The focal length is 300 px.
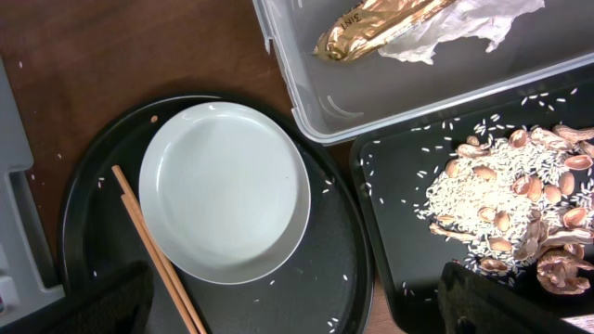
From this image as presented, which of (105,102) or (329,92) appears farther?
(105,102)

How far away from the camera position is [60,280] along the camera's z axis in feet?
1.215

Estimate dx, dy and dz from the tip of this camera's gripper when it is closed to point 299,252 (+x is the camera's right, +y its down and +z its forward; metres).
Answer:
(0.005, 0.055, 0.217)

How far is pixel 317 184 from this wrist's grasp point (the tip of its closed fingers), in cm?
20.9

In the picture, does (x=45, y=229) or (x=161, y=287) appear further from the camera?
(x=45, y=229)

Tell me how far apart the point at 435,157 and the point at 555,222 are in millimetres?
114

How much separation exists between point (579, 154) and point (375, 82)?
183 millimetres

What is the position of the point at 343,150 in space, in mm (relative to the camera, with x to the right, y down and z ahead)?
(49, -15, 298)

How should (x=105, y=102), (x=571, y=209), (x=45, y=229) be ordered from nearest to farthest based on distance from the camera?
(x=571, y=209) < (x=105, y=102) < (x=45, y=229)

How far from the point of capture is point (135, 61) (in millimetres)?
339

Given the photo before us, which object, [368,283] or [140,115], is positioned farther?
[140,115]

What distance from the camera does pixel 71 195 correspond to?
0.347 metres

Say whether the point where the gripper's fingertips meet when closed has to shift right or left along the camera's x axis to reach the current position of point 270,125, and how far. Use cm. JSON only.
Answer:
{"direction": "left", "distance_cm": 2.4}

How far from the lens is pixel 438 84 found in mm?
275

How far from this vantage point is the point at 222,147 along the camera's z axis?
0.319 m

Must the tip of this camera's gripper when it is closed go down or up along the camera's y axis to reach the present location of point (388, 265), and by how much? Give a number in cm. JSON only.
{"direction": "down", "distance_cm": 6.3}

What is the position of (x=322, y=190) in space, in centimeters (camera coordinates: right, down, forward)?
(2.8, 2.4, 30.1)

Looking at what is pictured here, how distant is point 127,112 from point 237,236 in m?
0.179

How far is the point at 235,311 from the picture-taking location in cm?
33.2

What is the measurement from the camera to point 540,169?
26.2 centimetres

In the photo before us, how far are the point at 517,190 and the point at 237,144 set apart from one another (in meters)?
0.267

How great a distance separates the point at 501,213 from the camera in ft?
0.884

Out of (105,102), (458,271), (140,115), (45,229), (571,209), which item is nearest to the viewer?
(458,271)

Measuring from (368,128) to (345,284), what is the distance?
0.516 ft

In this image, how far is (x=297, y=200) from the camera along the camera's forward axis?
30.7 cm

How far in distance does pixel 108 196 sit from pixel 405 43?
1.183 ft

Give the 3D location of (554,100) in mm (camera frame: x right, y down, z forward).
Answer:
(224, -57, 257)
